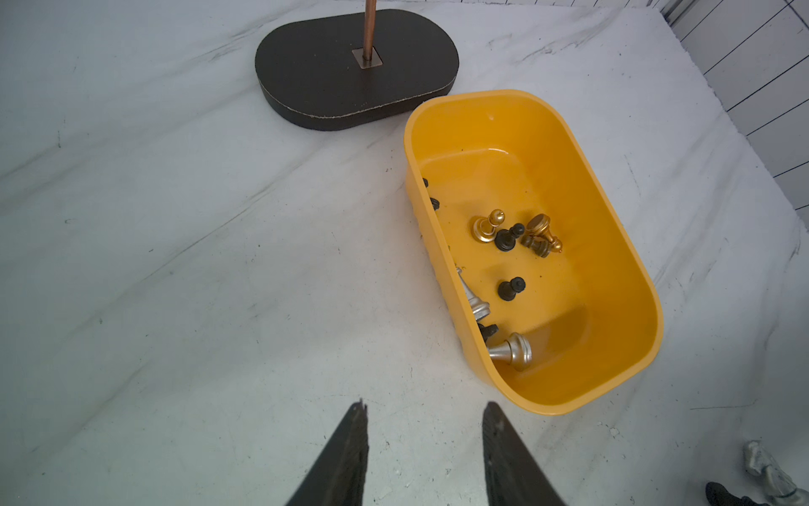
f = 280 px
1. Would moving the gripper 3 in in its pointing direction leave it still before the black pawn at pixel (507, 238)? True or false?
true
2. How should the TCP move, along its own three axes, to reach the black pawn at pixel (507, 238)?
right 8.7 cm; down 2.2 cm; forward 18.4 cm
